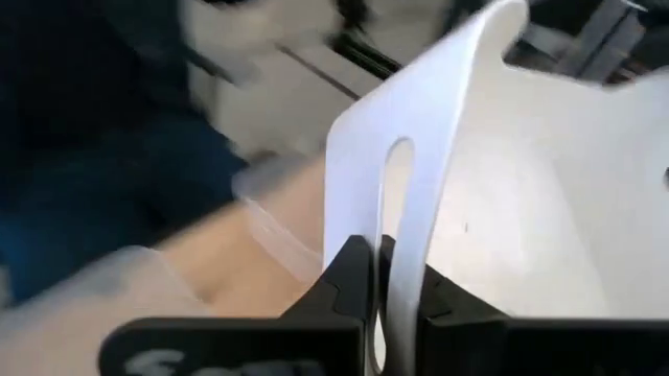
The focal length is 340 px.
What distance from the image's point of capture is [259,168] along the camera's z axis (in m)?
0.51

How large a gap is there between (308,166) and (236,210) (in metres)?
0.15

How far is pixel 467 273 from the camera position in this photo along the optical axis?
171 millimetres

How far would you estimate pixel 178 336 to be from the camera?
3.5cm

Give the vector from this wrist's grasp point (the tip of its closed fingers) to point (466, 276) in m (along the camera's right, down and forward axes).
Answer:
(0.055, 0.024, 0.061)

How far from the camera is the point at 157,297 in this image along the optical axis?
1.214 ft

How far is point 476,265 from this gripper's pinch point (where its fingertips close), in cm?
9.2

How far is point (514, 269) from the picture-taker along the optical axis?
18.4 cm

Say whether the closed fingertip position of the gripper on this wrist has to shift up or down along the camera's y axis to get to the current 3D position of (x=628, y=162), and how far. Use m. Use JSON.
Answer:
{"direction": "up", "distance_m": 0.036}

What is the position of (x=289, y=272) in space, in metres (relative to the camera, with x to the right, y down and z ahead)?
(-0.059, 0.101, 0.423)

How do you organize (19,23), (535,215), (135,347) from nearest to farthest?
(135,347) < (535,215) < (19,23)

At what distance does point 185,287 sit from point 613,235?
1.287ft

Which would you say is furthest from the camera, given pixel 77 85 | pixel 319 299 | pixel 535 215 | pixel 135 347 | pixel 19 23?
pixel 77 85

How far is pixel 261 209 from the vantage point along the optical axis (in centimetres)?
48.5

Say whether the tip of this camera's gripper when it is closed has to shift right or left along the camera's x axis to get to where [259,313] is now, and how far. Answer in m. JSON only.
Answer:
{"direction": "left", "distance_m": 0.097}

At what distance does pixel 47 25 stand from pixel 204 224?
0.35 meters

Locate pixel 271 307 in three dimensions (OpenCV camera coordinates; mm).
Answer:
(-75, 133, 387)

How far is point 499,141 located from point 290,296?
0.976ft

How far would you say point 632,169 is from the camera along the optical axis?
8.05 inches

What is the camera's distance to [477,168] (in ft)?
0.61

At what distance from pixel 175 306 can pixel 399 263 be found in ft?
1.18

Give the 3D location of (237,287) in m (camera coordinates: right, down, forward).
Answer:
(-0.115, 0.113, 0.396)

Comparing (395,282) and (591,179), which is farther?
(591,179)

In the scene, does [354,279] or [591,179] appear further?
[591,179]

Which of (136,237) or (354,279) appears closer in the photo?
(354,279)

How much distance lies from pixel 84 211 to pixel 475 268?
56.2 centimetres

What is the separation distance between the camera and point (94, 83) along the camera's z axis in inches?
21.17
